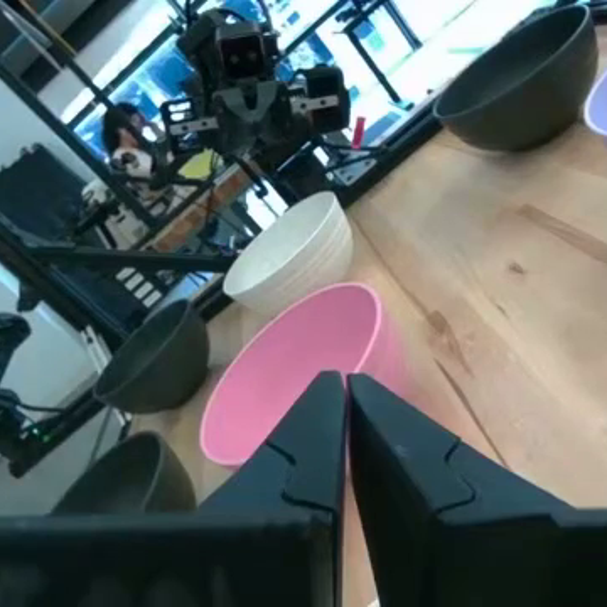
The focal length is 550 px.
Which way in the onboard image, up or down, gets the tool pointing at the black bowl at x=511, y=102?
=> up
how much further does the gripper need to advance to be level with the pink bowl at x=331, y=334
I need it in inches.
=> 10.5
sideways move needed to align with the black bowl at x=511, y=102 (inches)? Use signs: + is right.
=> +6.4
Along the approach direction, how far must the gripper still advance to reach the black bowl at x=511, y=102 (inches)?
=> 15.6
